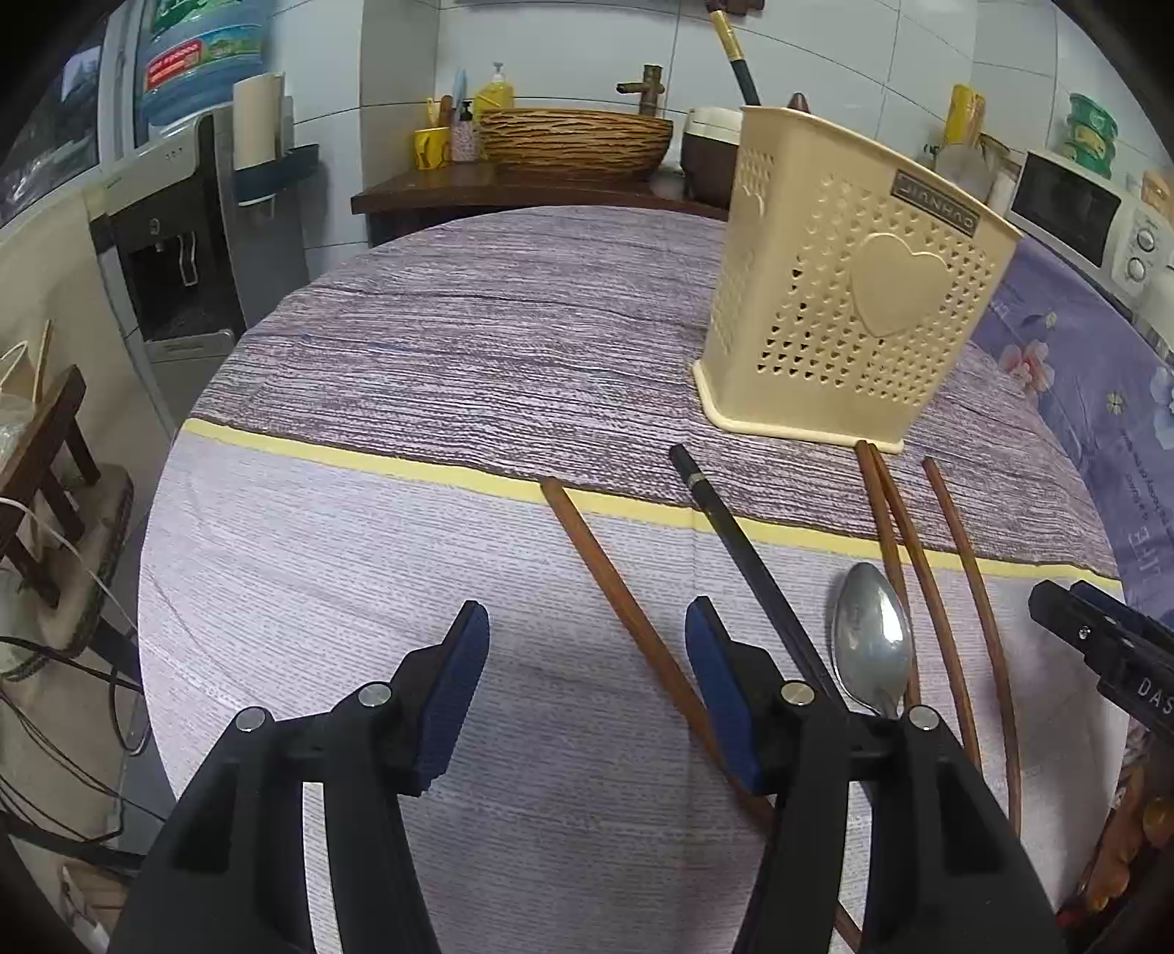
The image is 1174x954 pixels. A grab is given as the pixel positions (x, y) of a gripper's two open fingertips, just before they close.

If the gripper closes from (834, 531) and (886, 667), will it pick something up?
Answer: No

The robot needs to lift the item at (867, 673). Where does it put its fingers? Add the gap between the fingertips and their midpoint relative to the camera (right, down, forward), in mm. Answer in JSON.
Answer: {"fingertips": [[785, 629], [932, 638]], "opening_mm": 75, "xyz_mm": [106, 54, 140]}

